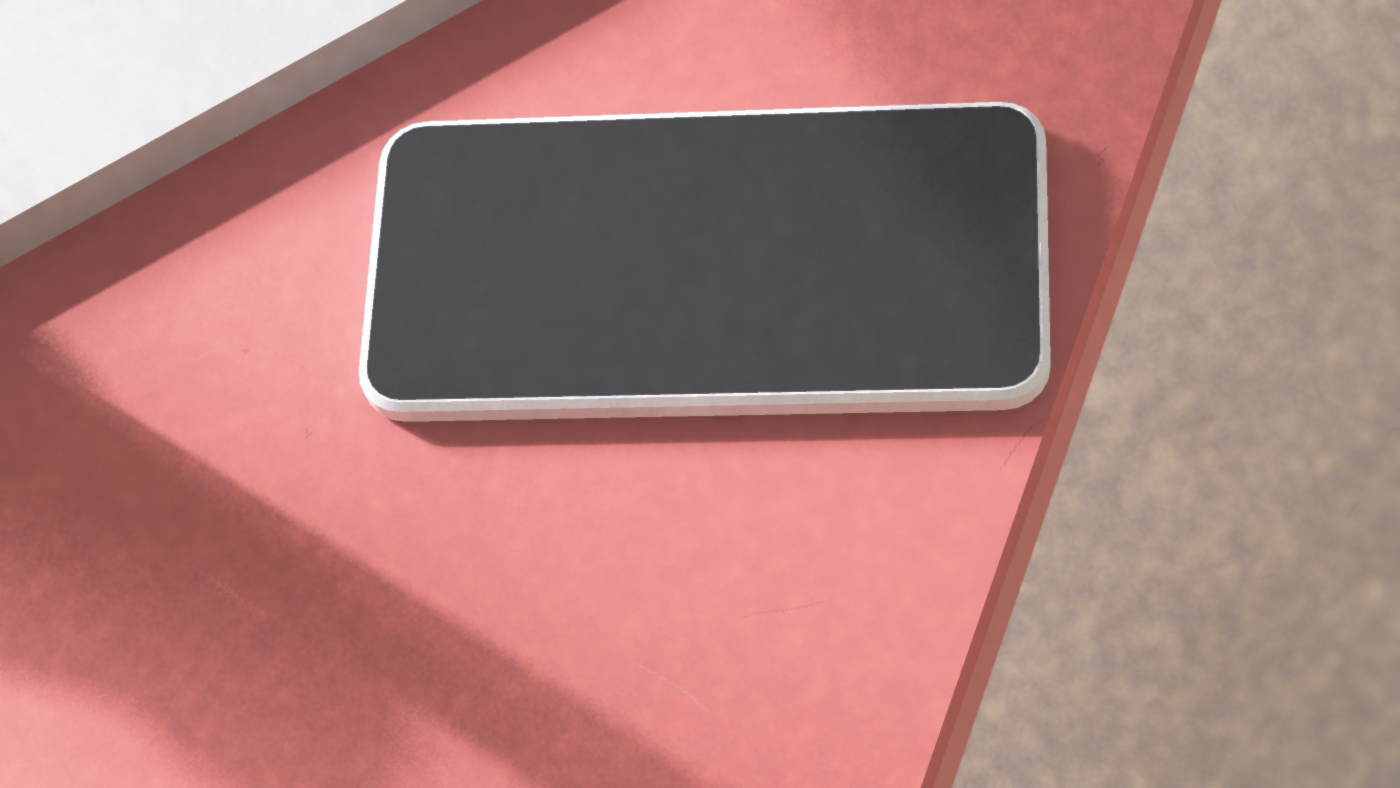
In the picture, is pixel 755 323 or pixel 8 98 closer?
pixel 755 323

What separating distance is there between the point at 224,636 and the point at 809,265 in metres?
0.141

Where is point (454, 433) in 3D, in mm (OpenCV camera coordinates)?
(-51, 8, 549)

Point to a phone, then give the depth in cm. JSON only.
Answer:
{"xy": [710, 264], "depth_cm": 54.8}

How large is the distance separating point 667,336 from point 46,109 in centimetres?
15.0

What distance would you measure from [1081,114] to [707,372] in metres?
0.099

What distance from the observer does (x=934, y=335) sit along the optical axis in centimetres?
53.5

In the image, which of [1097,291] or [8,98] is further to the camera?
[8,98]

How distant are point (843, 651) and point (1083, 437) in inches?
36.02

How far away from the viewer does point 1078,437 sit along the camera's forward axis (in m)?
1.415

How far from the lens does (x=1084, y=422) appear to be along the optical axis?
141.9cm

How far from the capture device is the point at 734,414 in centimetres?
54.0

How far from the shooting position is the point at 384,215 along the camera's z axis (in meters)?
0.563

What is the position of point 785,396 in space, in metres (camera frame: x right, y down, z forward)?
(0.017, 0.001, 0.534)

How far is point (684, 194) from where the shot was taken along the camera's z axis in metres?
0.556

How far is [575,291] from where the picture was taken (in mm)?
550

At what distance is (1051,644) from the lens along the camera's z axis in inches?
53.92
